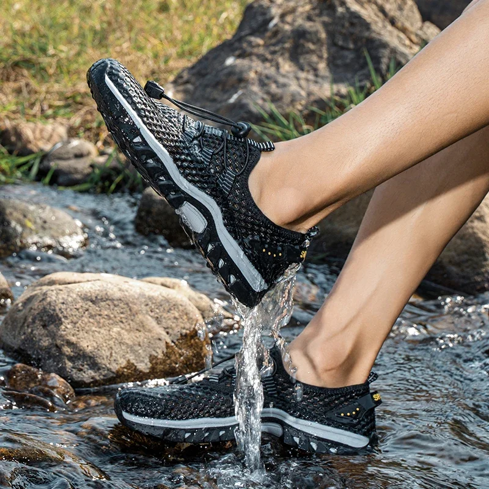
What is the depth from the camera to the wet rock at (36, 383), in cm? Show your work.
Opposite edges: (5, 374), (74, 391)
Real size across the line of sight ≈ 21.1 cm
Size in pixels = √((74 - 5)² + (391 - 374)²) = 71 px
Focal length ≈ 710 px
Depth = focal length × real size / size in pixels = 710 × 21.1 / 71 = 211.0 cm
